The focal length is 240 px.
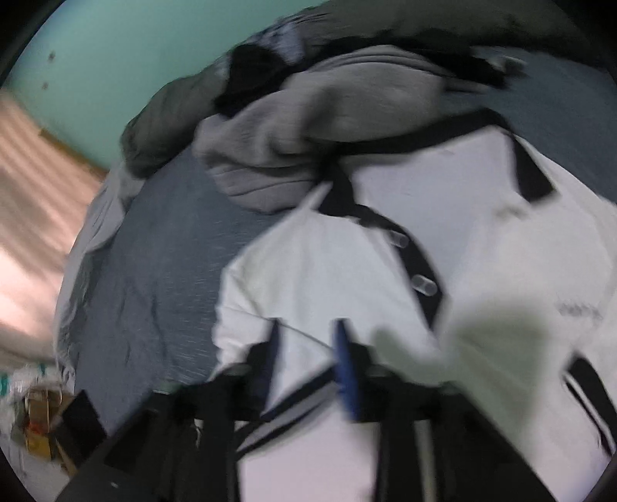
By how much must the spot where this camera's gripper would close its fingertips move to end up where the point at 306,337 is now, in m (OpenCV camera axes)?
(-0.002, 0.025, 0.068)

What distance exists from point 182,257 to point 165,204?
0.305m

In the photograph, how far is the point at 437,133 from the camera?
218 millimetres

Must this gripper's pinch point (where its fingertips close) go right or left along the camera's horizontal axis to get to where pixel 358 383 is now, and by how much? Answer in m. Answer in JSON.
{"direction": "right", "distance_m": 0.020}

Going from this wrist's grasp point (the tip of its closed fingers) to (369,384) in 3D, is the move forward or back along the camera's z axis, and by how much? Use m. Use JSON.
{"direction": "back", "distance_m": 0.045}

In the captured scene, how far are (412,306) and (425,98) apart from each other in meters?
0.220

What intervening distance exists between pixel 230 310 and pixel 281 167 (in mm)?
175

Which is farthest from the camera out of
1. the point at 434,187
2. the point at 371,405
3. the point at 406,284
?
the point at 434,187

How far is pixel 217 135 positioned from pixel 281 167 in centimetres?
9.1

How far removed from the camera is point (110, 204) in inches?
34.93

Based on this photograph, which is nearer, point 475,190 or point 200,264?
point 475,190

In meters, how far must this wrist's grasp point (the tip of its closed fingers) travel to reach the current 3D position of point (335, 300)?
0.076

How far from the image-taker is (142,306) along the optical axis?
0.400 meters

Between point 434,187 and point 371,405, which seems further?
point 434,187

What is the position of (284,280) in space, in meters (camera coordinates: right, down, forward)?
(-0.023, 0.016, 0.235)

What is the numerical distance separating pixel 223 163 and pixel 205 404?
289 millimetres

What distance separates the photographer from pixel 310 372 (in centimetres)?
18.1

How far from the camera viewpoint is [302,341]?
7.75 inches

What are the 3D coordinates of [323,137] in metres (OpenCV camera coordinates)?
(0.016, -0.134, 0.224)

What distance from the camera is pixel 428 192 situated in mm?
212

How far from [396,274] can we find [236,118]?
0.243m

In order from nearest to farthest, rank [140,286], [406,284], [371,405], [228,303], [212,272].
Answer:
1. [371,405]
2. [406,284]
3. [228,303]
4. [212,272]
5. [140,286]

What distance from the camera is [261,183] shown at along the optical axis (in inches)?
11.30

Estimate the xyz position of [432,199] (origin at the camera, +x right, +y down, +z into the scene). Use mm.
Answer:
(121, -64, 205)

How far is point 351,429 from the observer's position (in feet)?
0.483

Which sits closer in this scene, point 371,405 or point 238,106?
point 371,405

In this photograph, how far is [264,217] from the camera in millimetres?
322
